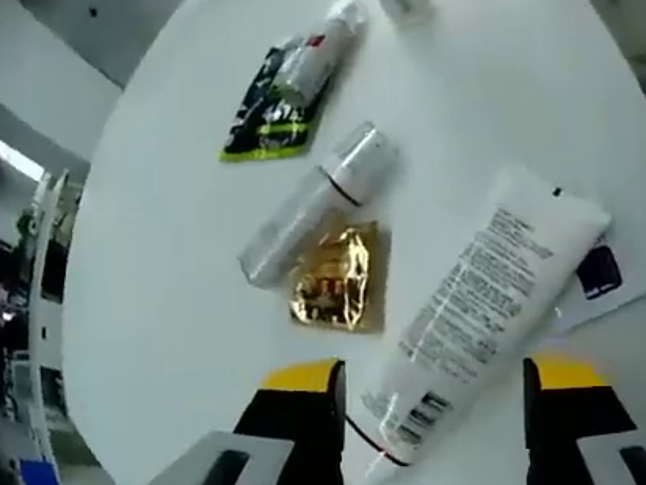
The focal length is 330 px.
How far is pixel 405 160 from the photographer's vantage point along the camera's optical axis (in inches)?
7.76

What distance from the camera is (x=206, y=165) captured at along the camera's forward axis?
33.7 centimetres

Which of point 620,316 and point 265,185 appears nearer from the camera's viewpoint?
point 620,316

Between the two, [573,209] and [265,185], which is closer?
[573,209]

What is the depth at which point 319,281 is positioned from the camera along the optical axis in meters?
0.204

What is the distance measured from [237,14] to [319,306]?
552mm

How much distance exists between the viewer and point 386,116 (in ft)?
0.708

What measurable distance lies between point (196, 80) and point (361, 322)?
46.0cm

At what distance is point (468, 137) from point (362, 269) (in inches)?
3.96

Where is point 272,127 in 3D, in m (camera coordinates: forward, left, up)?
(0.281, 0.049, 0.098)

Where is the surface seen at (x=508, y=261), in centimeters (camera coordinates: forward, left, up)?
(12.7, -7.9, -0.9)

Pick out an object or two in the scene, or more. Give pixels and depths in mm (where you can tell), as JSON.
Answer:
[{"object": "small clear bottle", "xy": [317, 54]}, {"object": "gold sachet", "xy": [337, 278], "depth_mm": 197}, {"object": "silver bottle", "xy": [317, 203], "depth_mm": 191}, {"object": "white tube", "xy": [479, 297], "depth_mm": 129}, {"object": "white table", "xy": [549, 38], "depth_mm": 159}]

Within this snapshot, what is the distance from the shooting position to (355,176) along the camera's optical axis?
7.49 inches

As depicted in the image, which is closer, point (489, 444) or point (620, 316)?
point (620, 316)

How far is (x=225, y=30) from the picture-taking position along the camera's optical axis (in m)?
0.485

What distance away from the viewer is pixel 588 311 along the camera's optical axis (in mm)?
115

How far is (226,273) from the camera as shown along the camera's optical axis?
266 mm

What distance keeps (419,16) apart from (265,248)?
0.218 meters
